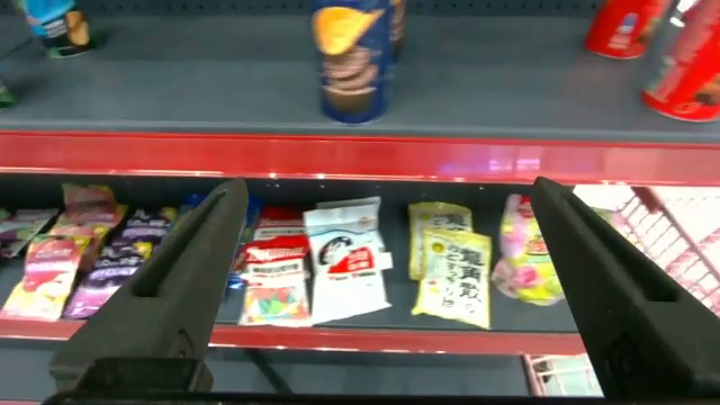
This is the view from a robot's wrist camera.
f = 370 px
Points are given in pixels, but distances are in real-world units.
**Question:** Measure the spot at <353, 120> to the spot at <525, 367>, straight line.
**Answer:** Roughly 91.8 cm in a straight line.

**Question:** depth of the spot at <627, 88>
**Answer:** About 39.0 cm from the camera.

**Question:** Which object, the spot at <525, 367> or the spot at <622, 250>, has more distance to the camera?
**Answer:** The more distant is the spot at <525, 367>.

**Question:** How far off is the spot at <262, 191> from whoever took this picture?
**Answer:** 81.1 cm or so.

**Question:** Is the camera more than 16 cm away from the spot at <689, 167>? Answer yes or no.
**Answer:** Yes.

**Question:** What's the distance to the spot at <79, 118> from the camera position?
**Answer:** Depth: 35.8 cm.

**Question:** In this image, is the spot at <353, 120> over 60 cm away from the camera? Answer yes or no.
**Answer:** No.

